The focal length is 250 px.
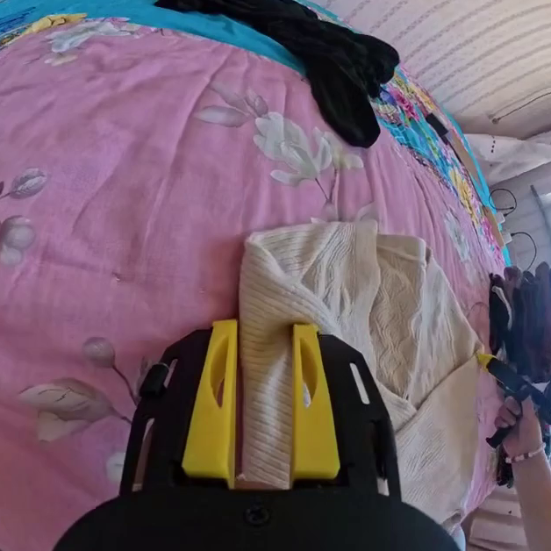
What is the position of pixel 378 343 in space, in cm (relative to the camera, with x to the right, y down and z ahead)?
(10.2, 6.4, 22.4)

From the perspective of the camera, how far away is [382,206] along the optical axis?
0.973 feet

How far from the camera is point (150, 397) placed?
0.071 m

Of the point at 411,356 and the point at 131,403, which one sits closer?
the point at 131,403

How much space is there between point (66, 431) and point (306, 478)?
5.04 inches

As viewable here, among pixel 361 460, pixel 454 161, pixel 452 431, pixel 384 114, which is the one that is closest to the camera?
pixel 361 460

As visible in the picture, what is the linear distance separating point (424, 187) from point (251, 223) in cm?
39.8

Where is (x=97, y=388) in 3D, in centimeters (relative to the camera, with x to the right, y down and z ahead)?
(-9.7, 5.7, 10.2)

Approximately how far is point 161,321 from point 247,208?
10.7cm

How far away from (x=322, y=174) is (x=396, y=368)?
218mm

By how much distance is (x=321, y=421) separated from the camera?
66mm

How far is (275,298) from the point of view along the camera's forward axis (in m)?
0.154

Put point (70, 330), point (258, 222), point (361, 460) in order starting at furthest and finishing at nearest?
point (258, 222)
point (70, 330)
point (361, 460)

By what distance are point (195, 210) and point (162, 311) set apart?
7.5cm

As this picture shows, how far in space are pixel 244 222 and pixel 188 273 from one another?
6.0 centimetres

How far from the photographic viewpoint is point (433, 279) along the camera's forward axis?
1.023ft

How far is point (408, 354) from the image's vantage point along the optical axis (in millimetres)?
229

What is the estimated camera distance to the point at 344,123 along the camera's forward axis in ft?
0.976

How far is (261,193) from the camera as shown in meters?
0.203

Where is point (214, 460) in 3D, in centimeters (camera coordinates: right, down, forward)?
(-1.7, 4.9, 5.3)

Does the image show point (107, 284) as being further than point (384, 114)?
No

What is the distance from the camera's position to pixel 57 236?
114 millimetres

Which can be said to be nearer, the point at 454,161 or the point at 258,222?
the point at 258,222
